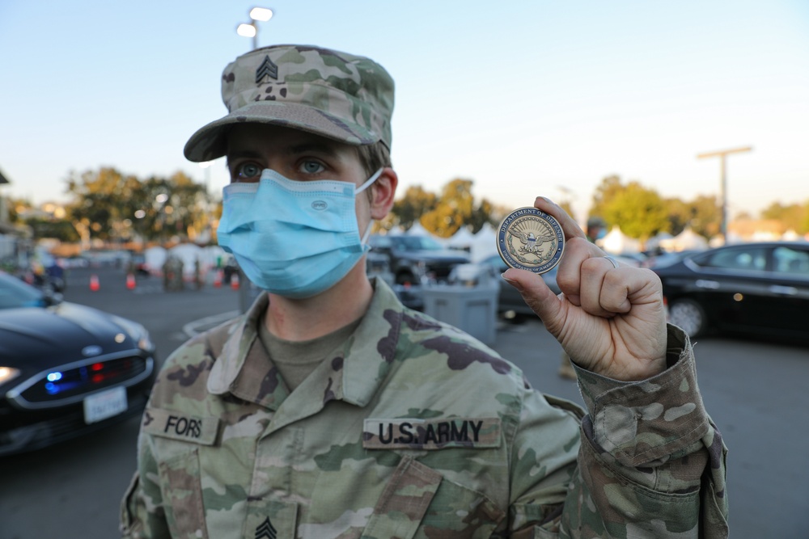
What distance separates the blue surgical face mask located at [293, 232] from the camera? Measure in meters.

~0.576 meters

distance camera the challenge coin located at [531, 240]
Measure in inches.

~17.2 inches

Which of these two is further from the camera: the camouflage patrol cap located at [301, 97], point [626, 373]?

the camouflage patrol cap located at [301, 97]

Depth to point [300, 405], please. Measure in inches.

~20.1 inches

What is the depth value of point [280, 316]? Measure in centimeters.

~58.3 centimeters

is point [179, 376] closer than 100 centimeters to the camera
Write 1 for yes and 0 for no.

1

